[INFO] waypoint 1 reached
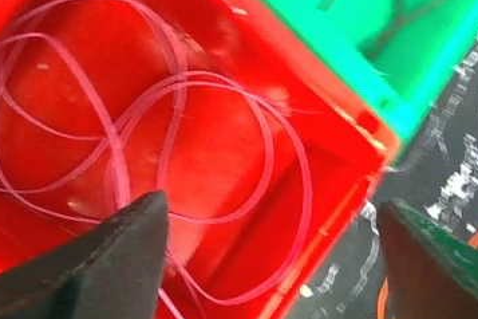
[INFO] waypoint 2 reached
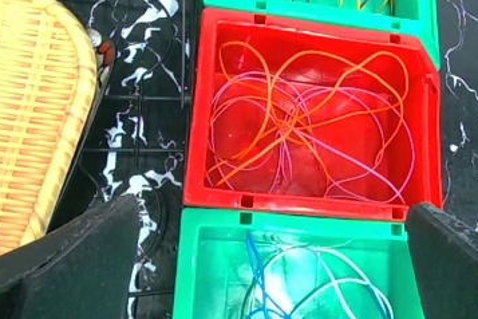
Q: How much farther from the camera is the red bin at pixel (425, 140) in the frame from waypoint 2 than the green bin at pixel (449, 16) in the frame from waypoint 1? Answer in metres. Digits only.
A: 0.098
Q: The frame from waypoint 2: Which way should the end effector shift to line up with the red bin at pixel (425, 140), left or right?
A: right
